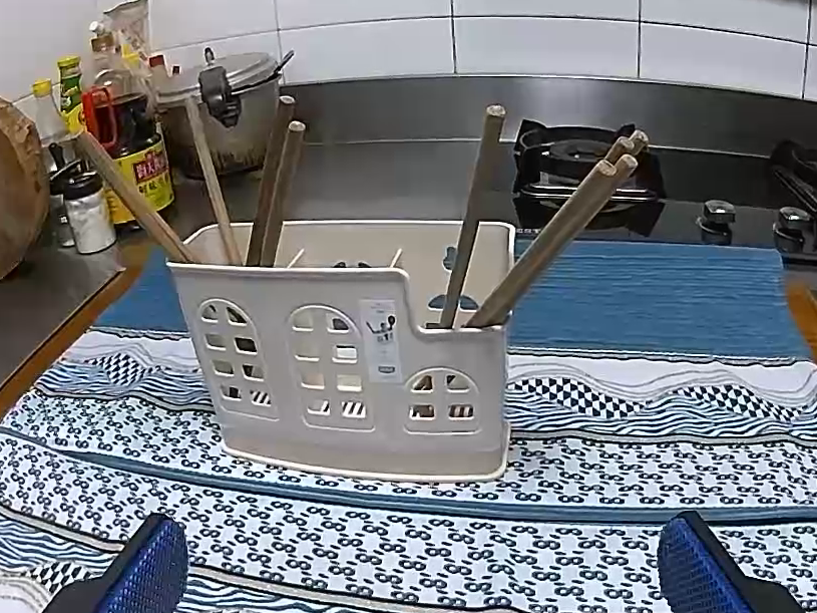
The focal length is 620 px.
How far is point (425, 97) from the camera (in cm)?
104.6
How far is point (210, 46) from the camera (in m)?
1.06
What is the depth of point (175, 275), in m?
0.33
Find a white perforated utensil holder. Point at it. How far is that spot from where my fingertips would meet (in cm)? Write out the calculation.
Where the fingertips would meet: pixel (422, 519), depth ≈ 12.9 cm
White perforated utensil holder: pixel (322, 361), depth ≈ 33.8 cm
Ahead = object depth − fingertip depth = 33.8 − 12.9 = 20.9 cm
Right of the fingertips ≈ -5.4 cm
Down from the fingertips ≈ -3.0 cm
Straight-line distance = √(ahead² + right² + down²) = √(20.9² + (-5.4)² + (-3.0)²) = 21.8 cm
